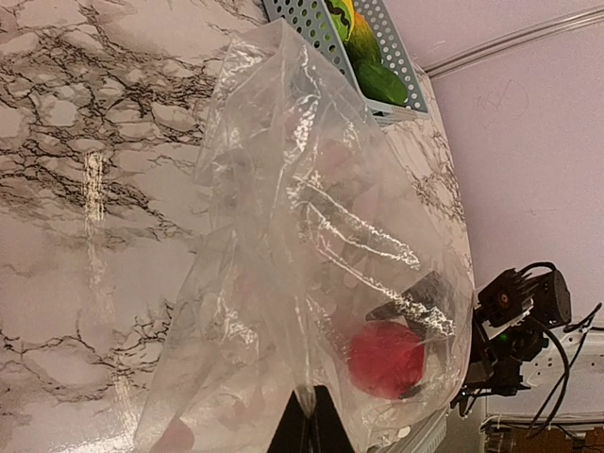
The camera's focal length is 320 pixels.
(1) What's the spatial distance between the bag @ (283, 217) and the basket @ (379, 36)? Measure in centimetres.
Solution: 41cm
(2) please estimate depth for the bag @ (283, 217)
Measure in centimetres.
Solution: 19cm
(3) Note to self: check how much farther the basket @ (379, 36) is from the camera than the spot at pixel (349, 87). Measure in centimetres.
Solution: 19cm
(4) Which has the larger depth value, the spot at pixel (350, 74) or the spot at pixel (403, 126)?
Solution: the spot at pixel (403, 126)
(5) How far back from the lens is the spot at pixel (42, 150)? Measure in centimetres.
Solution: 15cm
(6) Tell me the distance from the viewpoint to the spot at pixel (201, 99). Measure in centimetres.
Solution: 25cm
(7) Find the real distance, not the image one, between the spot at pixel (404, 59) and the spot at pixel (201, 99). Measure in centimetres.
Solution: 33cm
